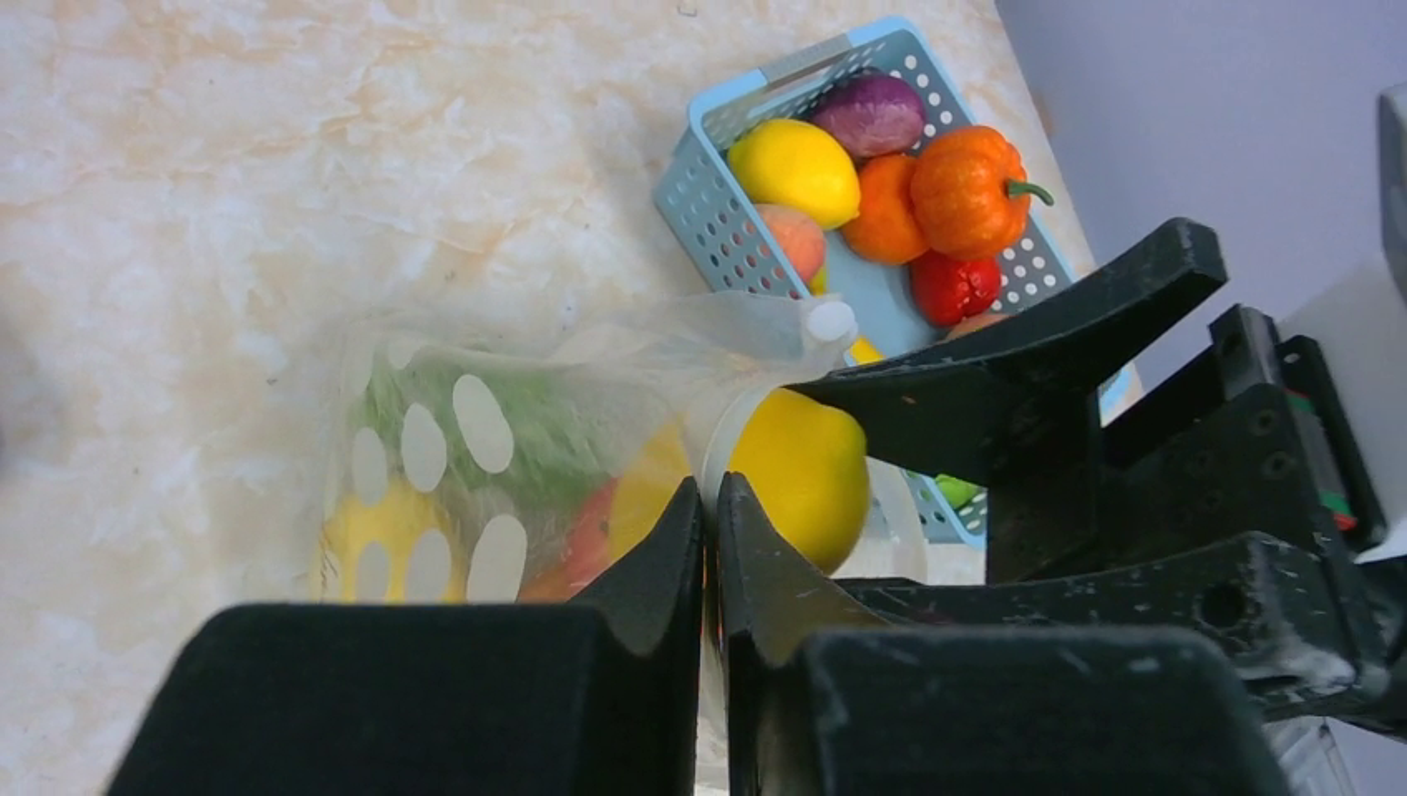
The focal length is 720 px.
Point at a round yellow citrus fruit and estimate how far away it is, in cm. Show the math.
Pixel: (793, 166)
Edge pixels: (735, 144), (858, 192)
Size in the image = √((858 - 735)² + (192 - 144)²) = 132 px
Actual size ≈ 8.4 cm
Distance = focal length · actual size / size in the image = 720 · 8.4 / 132 = 45.8 cm
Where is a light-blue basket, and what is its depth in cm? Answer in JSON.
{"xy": [705, 208], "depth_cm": 41.1}
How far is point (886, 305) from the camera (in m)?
0.516
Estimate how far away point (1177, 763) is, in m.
0.030
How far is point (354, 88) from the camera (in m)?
0.386
